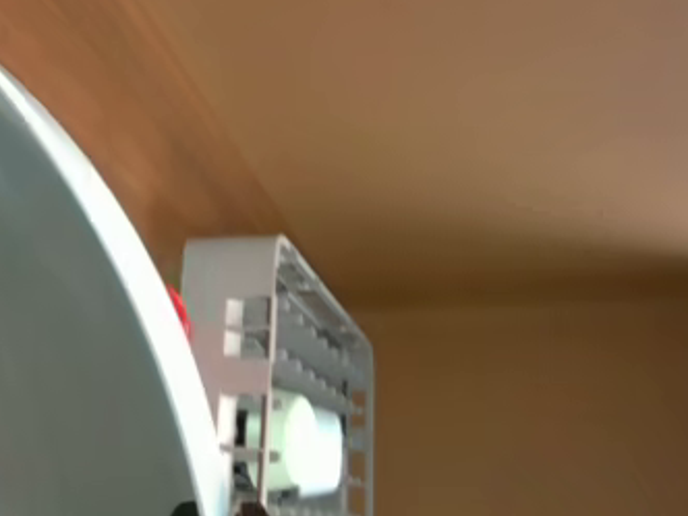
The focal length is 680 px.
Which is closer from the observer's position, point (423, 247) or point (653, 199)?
point (653, 199)

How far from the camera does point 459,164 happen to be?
2.942 ft

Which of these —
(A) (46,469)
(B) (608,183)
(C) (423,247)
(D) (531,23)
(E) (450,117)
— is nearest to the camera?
(A) (46,469)

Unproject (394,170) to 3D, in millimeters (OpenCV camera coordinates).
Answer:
(61, -112, 908)

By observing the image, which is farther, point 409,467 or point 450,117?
point 409,467

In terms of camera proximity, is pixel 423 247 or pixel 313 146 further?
pixel 423 247

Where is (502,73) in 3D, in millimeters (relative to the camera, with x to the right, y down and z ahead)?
(158, -189, 741)

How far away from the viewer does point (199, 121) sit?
755mm

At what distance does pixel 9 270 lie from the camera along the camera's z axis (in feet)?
0.35

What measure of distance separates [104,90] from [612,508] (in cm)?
97.8

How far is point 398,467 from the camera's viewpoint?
3.957 feet

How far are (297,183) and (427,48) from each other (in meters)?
0.30

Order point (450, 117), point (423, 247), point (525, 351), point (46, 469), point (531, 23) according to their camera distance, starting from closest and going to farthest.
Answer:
1. point (46, 469)
2. point (531, 23)
3. point (450, 117)
4. point (423, 247)
5. point (525, 351)

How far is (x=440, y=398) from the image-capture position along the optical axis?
48.57 inches

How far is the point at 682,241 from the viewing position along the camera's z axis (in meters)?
1.06

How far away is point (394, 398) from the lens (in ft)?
4.12

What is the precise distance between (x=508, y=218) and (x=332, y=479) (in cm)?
45.8

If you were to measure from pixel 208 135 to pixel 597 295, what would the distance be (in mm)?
765

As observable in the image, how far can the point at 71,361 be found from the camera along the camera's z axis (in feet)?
0.34

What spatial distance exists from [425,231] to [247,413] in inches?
20.37

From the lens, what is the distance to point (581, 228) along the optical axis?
1037 mm

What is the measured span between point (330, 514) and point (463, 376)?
37.8 cm

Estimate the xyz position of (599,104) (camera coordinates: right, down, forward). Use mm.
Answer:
(268, -163, 786)
